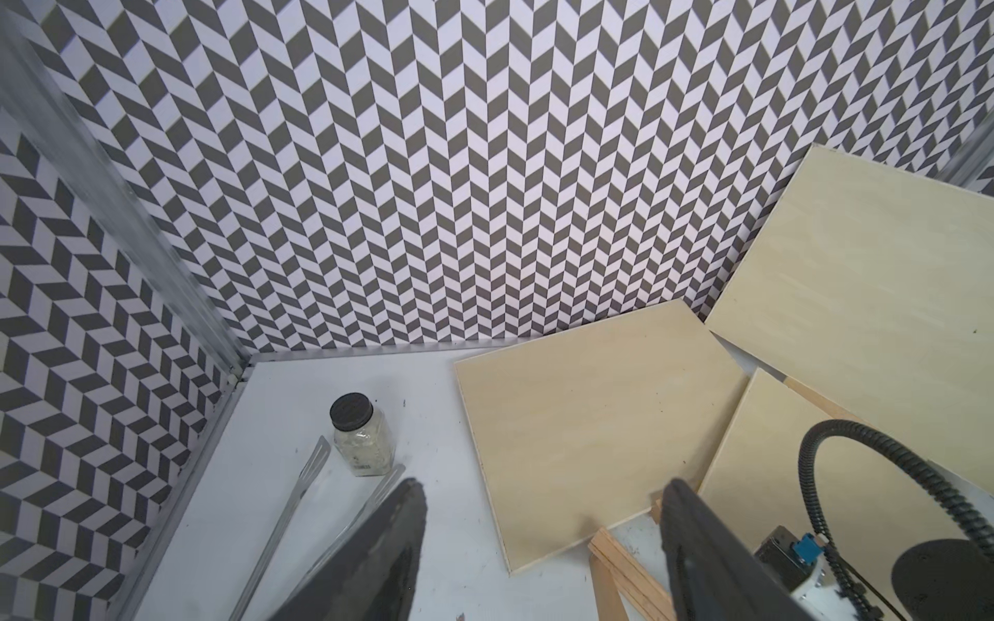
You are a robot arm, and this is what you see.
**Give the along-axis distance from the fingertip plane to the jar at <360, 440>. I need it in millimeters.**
Approximately 249 mm.

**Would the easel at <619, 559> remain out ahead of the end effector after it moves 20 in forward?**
No.

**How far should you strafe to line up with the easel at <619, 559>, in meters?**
Right by 0.114 m.

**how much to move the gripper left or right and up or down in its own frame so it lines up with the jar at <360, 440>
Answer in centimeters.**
Left by 18.4 cm; down by 22.1 cm.

